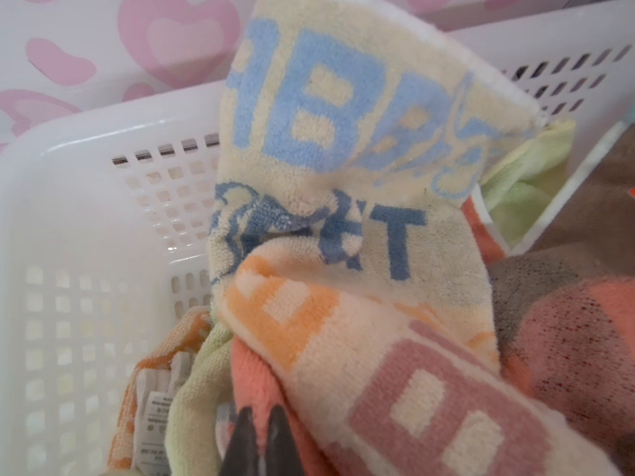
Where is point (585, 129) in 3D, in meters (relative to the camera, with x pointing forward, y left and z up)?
(0.220, -0.151, 0.059)

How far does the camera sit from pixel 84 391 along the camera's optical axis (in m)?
0.12

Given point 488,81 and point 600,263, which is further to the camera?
point 600,263

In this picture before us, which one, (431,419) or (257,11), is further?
(257,11)

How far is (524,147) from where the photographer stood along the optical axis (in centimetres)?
20.9

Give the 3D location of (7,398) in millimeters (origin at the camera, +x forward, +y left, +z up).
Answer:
(90, 103, -50)

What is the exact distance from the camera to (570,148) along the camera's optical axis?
0.23 meters

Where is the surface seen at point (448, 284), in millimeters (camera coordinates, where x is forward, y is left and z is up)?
(181, -64, -22)

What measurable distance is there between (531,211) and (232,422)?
0.696ft

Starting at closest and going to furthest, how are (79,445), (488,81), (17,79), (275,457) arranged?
(275,457) → (79,445) → (488,81) → (17,79)

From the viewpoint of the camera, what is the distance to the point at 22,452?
3.59 inches

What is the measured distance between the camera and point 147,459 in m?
0.13

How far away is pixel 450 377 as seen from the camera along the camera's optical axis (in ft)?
0.31

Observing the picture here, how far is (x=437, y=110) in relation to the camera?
138mm

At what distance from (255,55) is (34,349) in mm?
130

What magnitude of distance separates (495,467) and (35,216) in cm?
16.7

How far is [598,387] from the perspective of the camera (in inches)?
7.14

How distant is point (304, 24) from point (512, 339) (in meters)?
0.17

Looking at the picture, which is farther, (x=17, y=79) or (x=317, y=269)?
(x=17, y=79)

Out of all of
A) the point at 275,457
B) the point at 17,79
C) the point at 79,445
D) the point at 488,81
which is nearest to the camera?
the point at 275,457

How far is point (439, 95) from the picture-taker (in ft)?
0.44

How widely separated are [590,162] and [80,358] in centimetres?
28.5

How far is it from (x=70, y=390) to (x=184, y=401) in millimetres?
46
